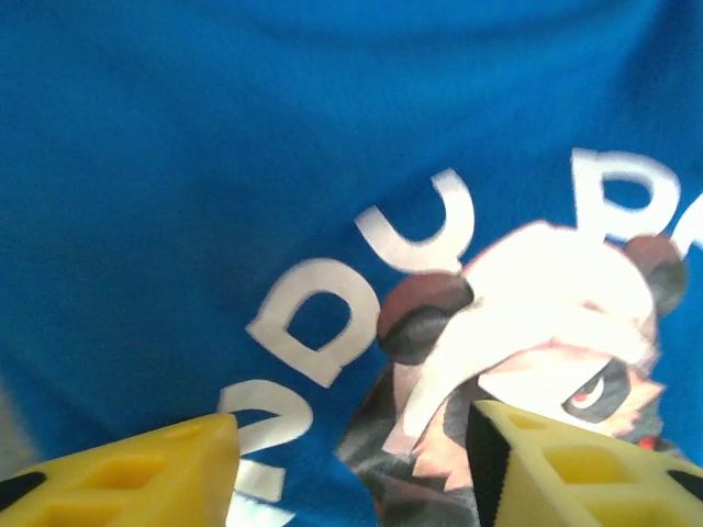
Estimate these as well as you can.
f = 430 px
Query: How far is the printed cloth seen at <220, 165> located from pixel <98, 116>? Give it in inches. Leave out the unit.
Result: 1.0
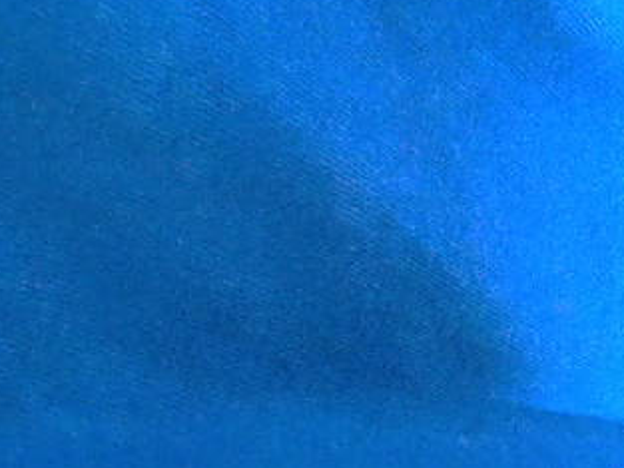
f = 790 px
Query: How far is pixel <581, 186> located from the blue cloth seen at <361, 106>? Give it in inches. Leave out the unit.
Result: 1.3
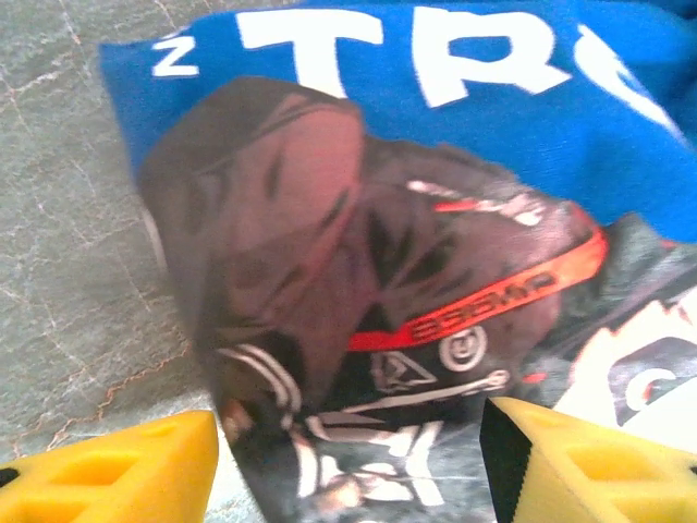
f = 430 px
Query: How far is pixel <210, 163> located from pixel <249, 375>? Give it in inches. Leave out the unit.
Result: 1.9
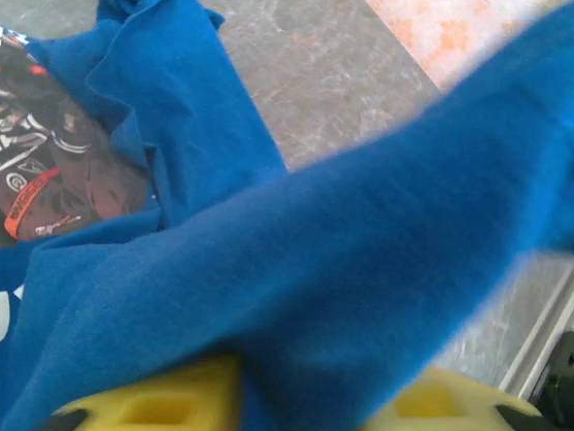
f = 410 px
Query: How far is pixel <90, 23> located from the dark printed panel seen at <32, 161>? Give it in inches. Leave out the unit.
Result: 7.6
